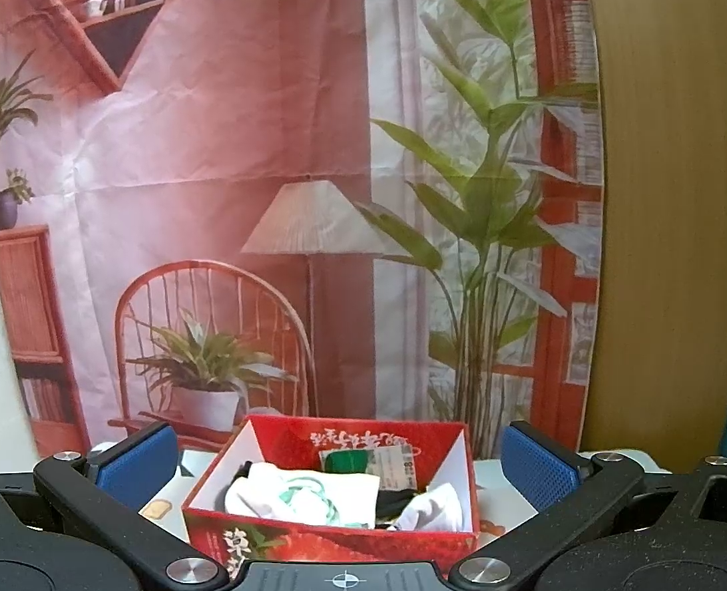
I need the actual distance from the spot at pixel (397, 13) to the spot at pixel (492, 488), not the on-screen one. They're about 76.9 centimeters apart.
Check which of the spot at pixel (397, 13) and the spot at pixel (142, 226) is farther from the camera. That's the spot at pixel (142, 226).
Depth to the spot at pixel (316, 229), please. 82.4 centimeters from the camera.
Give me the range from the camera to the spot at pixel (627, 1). 64.6 centimeters, roughly.
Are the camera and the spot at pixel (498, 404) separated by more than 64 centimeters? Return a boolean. true
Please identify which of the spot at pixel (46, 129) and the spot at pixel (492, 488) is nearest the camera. The spot at pixel (492, 488) is in front.
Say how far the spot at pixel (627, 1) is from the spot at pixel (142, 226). Roughly 95.5 centimeters in a straight line.
